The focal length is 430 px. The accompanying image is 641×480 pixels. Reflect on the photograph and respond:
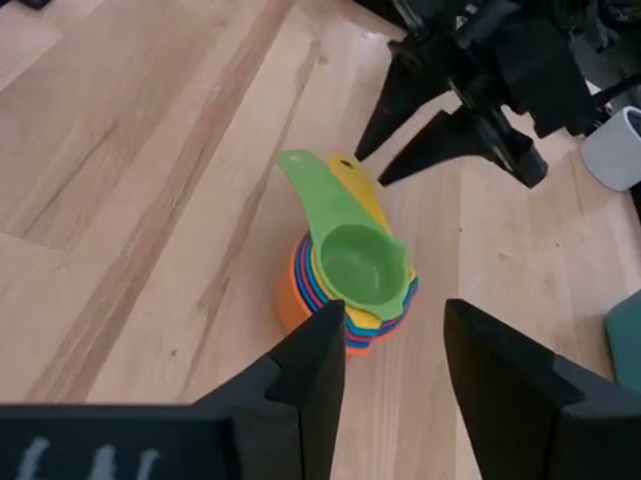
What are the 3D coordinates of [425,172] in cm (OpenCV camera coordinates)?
(10.7, -6.8, 43.1)

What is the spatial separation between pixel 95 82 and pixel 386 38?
1.142 feet

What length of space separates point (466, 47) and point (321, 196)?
0.399 ft

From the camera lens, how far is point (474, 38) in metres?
0.240

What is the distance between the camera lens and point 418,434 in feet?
0.940

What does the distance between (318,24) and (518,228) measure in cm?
31.9

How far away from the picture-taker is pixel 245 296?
29.2 centimetres

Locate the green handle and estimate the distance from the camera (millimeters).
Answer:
[303,180], 277 millimeters

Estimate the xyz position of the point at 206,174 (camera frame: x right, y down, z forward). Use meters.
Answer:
(-0.085, -0.050, 0.331)

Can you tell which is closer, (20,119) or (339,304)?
(339,304)

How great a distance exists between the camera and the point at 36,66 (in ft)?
1.064

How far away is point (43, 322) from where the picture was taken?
9.52 inches

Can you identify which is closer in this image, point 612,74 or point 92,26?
point 92,26

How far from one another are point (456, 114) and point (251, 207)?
162 millimetres

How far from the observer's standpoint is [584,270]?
0.449 m

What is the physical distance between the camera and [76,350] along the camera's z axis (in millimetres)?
241

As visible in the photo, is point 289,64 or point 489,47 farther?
point 289,64

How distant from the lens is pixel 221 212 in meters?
0.319
